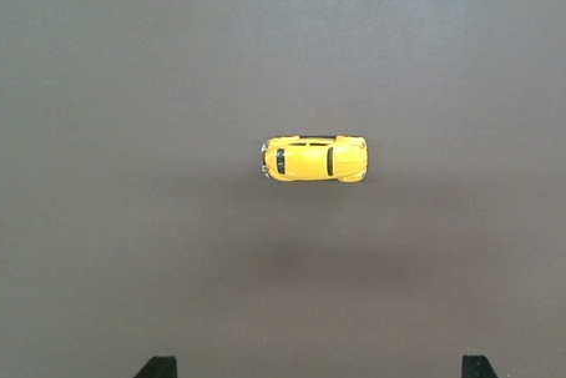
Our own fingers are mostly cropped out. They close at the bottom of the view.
The axial distance from the jaws to the yellow beetle car is 32.3 cm.
To be in line with the yellow beetle car, the fingertips should slide 5.0 cm left.
